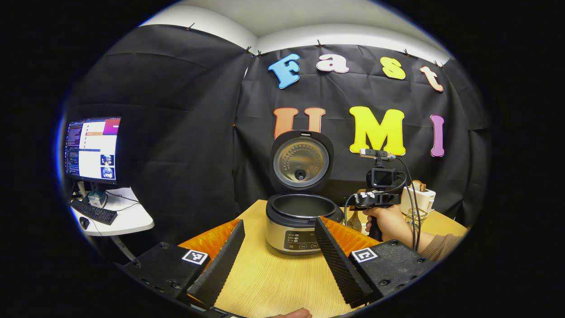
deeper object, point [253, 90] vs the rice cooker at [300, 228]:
Point [253, 90].
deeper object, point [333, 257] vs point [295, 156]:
Point [295, 156].
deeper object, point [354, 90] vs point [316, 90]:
Point [316, 90].
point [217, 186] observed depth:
84 centimetres.
